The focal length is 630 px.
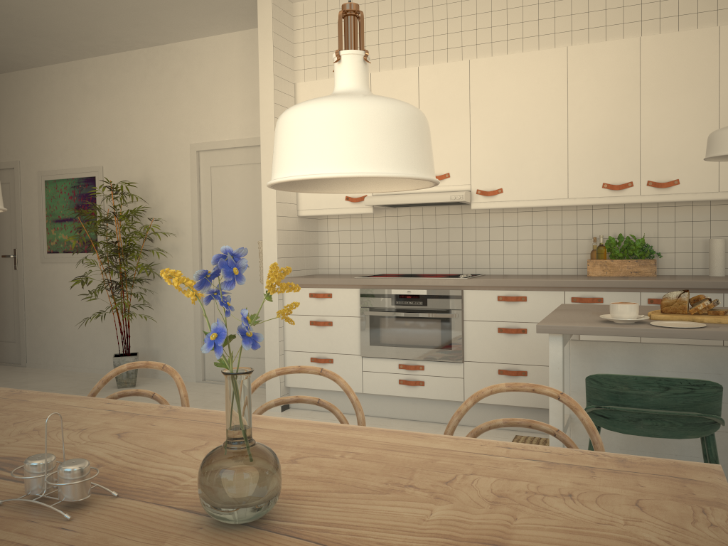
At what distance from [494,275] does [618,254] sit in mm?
789

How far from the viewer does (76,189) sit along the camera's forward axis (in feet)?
19.2

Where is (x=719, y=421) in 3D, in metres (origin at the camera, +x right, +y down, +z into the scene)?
(1.01, 0.44, 1.80)

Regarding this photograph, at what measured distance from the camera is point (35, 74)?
19.8ft

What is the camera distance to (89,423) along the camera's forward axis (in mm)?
1403

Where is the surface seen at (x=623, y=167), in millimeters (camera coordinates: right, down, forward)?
(1526, -593, 3701)

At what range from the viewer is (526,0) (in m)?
3.89

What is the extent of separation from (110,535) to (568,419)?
1971 mm

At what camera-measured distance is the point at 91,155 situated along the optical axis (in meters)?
5.79

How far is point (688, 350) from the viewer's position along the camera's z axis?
2.33 meters

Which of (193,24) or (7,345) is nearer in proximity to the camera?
(193,24)

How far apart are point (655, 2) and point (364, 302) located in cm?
247

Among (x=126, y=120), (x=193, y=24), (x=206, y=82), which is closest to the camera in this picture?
(x=193, y=24)

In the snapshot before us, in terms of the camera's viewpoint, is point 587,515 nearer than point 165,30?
Yes

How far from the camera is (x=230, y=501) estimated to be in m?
0.84

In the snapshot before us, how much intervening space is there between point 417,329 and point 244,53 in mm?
2727

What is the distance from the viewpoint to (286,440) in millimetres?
1257

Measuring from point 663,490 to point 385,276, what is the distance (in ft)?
10.6

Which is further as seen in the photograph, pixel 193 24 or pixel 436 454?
pixel 193 24

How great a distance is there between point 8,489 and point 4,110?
6288 mm

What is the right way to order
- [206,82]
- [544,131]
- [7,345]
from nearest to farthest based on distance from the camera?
1. [544,131]
2. [206,82]
3. [7,345]

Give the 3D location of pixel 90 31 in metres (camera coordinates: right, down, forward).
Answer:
(-2.19, -1.90, 5.06)

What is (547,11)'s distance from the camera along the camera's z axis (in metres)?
3.85
